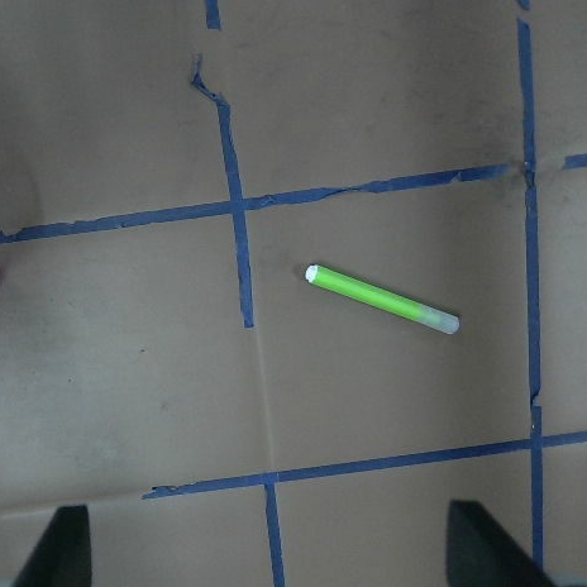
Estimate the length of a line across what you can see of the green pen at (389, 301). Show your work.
Real size ≈ 13.7 cm
Opposite edges: (306, 271), (458, 327)
Apparent size = sqrt((458 - 306)^2 + (327 - 271)^2) = 162 px
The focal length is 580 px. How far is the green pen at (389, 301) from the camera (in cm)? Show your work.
Depth = focal length * real size / apparent size = 580 * 13.7 / 162 = 49.0 cm
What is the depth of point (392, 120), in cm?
46.5
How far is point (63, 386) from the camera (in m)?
0.498
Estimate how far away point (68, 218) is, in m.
0.473
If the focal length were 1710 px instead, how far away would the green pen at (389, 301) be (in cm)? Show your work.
Depth = focal length * real size / apparent size = 1710 * 13.7 / 162 = 144.6 cm
